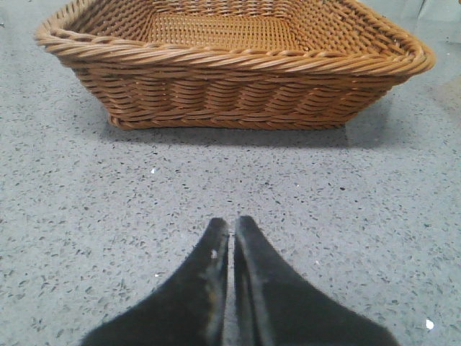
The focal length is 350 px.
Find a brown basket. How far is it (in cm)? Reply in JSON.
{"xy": [238, 68], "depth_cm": 19.5}
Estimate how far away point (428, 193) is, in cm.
21.4
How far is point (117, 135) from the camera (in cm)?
24.2
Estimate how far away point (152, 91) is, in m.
0.22
